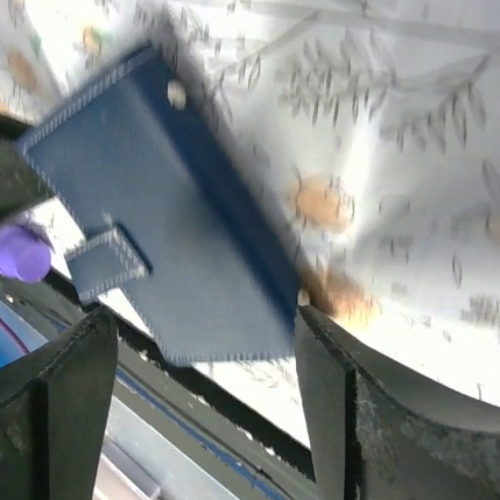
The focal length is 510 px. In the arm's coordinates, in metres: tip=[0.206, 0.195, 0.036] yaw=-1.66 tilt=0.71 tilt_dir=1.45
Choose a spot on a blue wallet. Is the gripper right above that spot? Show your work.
Blue wallet: at (183, 247)
Going straight down, the gripper lands at: (237, 283)
Error right in the picture ≈ -0.019 m
Error up in the picture ≈ 0.004 m
Picture right, in the arm's axes = (cos(yaw), sin(yaw)) = (cos(-1.66), sin(-1.66)) = (-0.089, -0.996)
Picture up, in the arm's axes = (-sin(yaw), cos(yaw)) = (0.996, -0.089)
Move = error right × picture right + error up × picture up = -0.019 × (-0.089, -0.996) + 0.004 × (0.996, -0.089) = (0.006, 0.019) m
New position = tip + move = (0.206, 0.195) + (0.006, 0.019) = (0.212, 0.214) m
Length of the move = √(0.006² + 0.019²) = 0.01992 m
Lined up (within 0.02 m)? 0.01992 < 0.02, so yes
